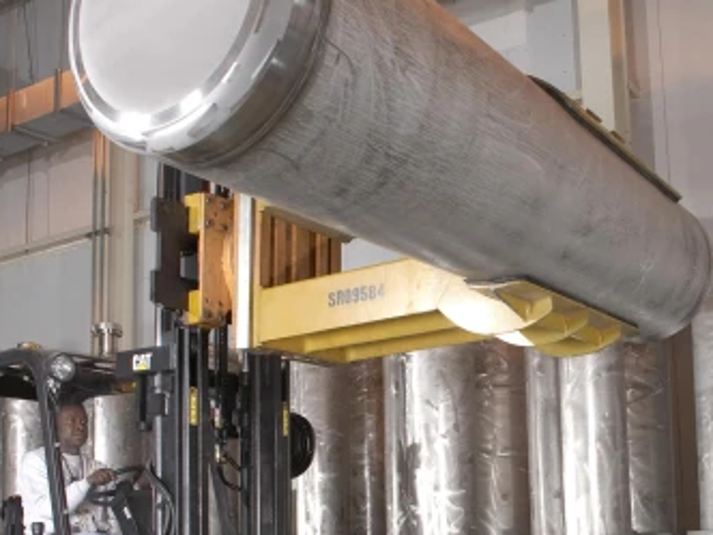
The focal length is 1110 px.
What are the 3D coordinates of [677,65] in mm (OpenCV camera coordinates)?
(2779, -1755, 9455)

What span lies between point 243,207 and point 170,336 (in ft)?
2.68

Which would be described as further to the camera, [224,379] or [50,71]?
[50,71]

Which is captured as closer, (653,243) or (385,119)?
(385,119)

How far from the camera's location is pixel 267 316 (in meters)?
5.10

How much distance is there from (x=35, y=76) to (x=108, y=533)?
33.8 ft

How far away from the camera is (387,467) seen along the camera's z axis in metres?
8.19

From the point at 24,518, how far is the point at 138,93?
399cm

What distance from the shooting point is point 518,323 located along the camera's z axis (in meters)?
4.15

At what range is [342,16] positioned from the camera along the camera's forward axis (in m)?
2.80

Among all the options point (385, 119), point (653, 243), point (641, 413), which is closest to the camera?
point (385, 119)

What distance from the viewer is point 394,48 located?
2.93 m

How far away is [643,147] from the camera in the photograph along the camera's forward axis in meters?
9.47

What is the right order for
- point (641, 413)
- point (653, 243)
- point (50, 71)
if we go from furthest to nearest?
point (50, 71) > point (641, 413) > point (653, 243)

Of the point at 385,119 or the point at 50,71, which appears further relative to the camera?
the point at 50,71

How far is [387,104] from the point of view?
2909mm

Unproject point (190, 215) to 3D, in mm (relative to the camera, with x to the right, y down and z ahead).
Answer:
(-769, -238, 5457)

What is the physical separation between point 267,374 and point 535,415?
234 cm

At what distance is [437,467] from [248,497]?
2.24 metres

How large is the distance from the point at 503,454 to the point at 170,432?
3304mm

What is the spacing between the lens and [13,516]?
20.0 ft

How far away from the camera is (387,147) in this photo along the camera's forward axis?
298cm

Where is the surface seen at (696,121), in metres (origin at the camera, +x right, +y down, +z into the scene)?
(2.90, -1.25, 9.26)
